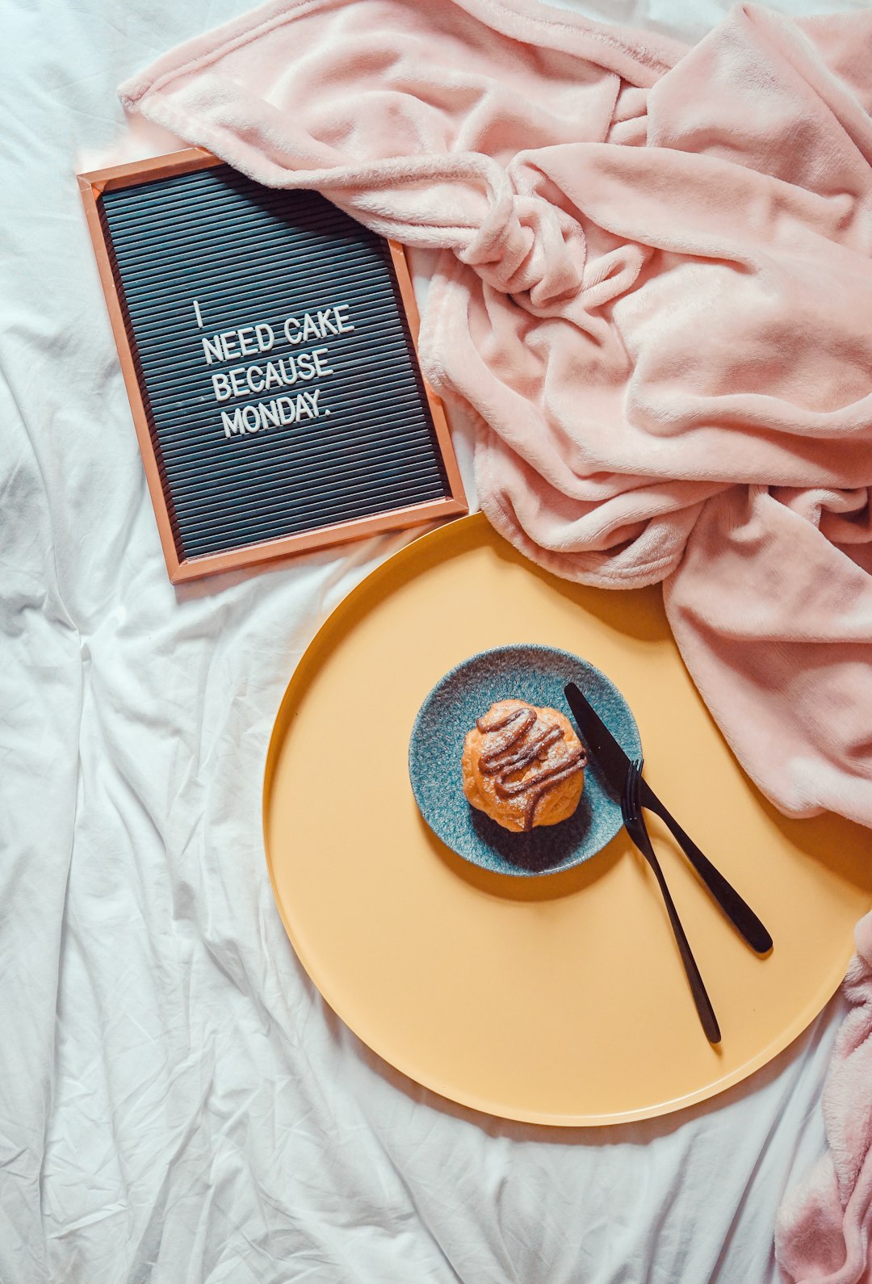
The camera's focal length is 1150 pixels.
Query: Measure the black knife @ (654, 803) to the letterboard @ (265, 362), straight line.
(1) 8.2 inches
(2) 15.9 inches
(3) 59.9 inches
(4) 30.8 inches
Result: 2
Query: Is the letterboard small enough across to fit a 14 inches opening?
(1) Yes
(2) No
Result: 1
Query: wondering how long the black knife is
(1) 14.0 inches
(2) 22.7 inches
(3) 8.7 inches
(4) 5.3 inches
Result: 3
Query: Test: the blue speckled plate width greater than 10 inches?
(1) No
(2) Yes
Result: 1
Query: Between the two, the letterboard and the black fork, which is the larger?
(1) the black fork
(2) the letterboard
Result: 2
